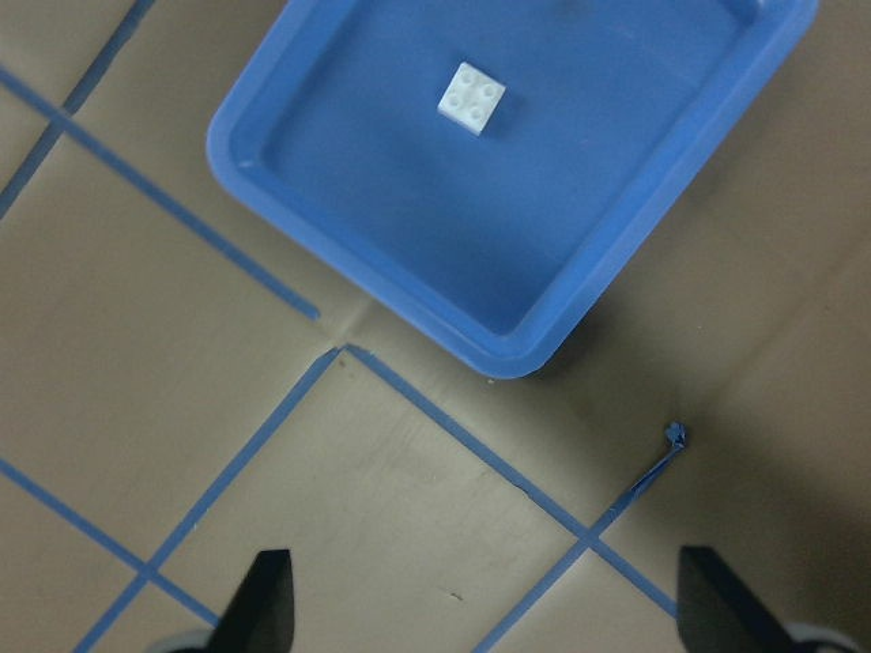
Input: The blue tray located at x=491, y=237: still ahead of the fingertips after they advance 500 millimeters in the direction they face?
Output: no
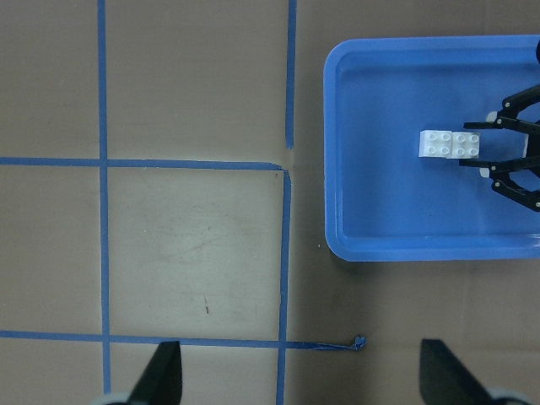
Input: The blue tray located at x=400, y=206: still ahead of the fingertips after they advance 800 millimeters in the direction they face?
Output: no
